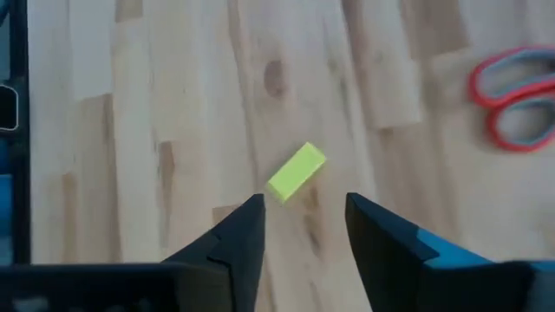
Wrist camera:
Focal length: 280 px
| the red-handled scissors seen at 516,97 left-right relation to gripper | Right. |
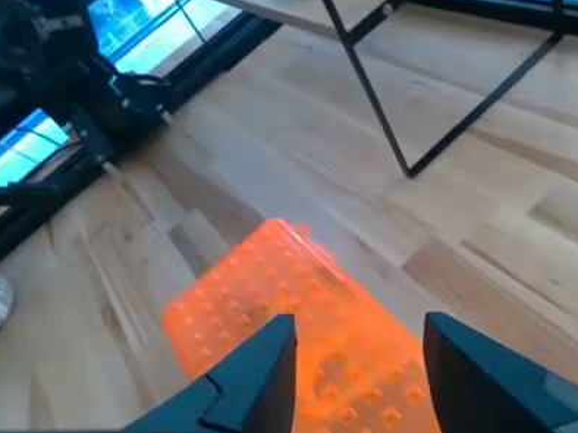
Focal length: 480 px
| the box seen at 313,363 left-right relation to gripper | Left. |
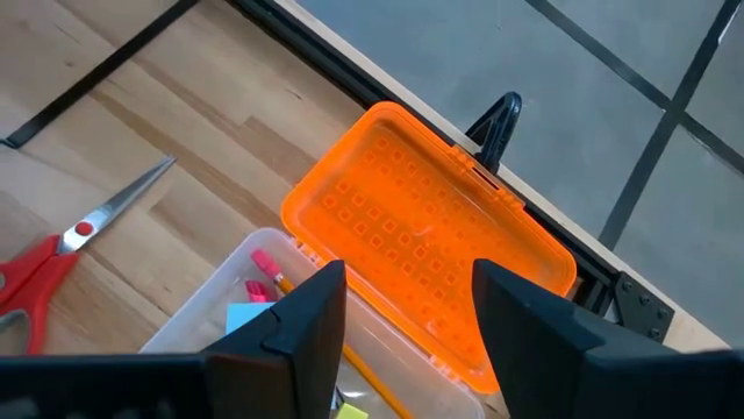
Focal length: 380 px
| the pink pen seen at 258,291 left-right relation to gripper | Left. |
